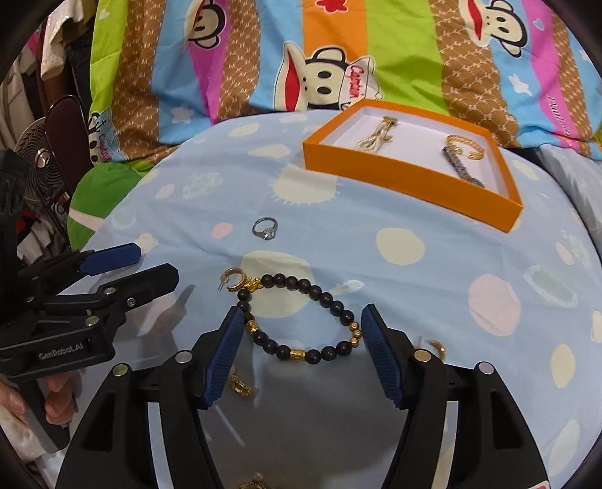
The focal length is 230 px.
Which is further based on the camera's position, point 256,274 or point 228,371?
point 256,274

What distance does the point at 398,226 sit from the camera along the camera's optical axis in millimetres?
162

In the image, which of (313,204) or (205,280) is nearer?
(205,280)

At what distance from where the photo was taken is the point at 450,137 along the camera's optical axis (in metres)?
0.25

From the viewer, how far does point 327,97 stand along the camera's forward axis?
36.1cm

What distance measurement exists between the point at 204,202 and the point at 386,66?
0.41m

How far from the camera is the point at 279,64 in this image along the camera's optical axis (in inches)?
14.45

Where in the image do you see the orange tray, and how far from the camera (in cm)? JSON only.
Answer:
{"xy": [395, 169], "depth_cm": 17.1}

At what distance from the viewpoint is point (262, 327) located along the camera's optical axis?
0.419ft

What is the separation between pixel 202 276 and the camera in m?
0.16

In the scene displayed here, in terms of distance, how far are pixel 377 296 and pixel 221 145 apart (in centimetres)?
29.8

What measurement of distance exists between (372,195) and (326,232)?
0.183 feet

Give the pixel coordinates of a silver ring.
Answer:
(265, 228)

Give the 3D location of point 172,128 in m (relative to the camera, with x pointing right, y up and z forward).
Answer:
(-0.328, 0.315, 0.459)

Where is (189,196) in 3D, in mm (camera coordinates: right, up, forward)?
(-121, 61, 225)

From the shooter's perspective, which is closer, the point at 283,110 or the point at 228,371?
the point at 228,371

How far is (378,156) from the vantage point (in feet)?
0.56

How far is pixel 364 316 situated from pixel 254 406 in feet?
0.24

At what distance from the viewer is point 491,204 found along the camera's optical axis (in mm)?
140

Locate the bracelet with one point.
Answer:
(301, 320)
